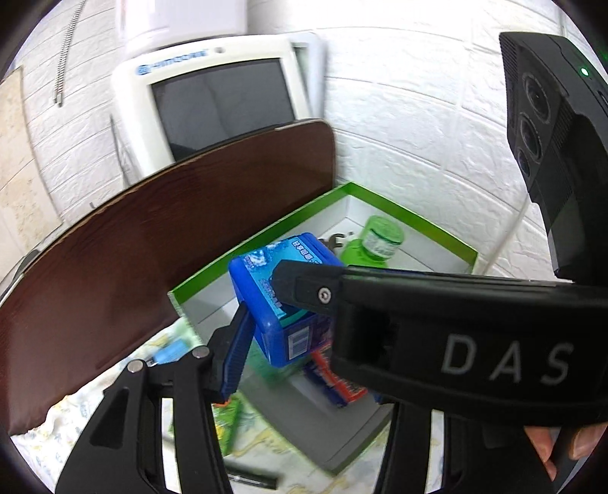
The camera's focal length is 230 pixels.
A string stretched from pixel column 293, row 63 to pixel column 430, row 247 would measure 0.305 m.
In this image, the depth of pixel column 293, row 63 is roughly 0.227 m.
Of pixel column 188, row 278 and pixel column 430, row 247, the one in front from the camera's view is pixel column 188, row 278.
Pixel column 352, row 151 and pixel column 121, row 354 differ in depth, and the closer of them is pixel column 121, row 354.
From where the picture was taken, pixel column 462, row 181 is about 0.211 m away.
